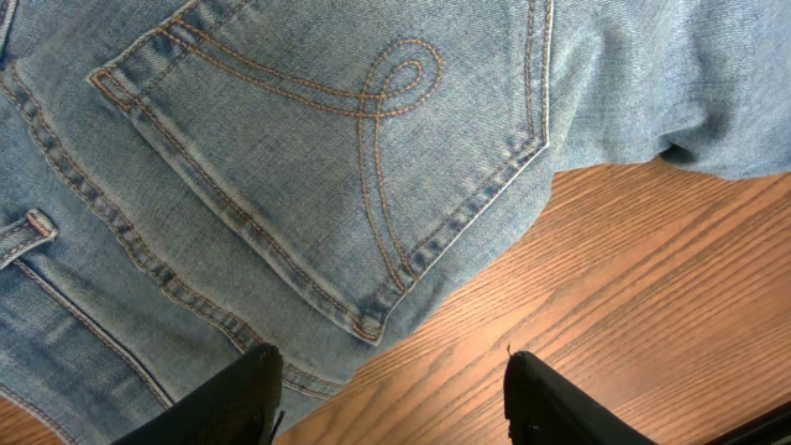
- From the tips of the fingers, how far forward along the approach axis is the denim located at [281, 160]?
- Approx. 4.3 in.
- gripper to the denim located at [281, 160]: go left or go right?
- The denim located at [281, 160]? left.
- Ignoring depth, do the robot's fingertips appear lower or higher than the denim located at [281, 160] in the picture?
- The robot's fingertips are lower in the picture.
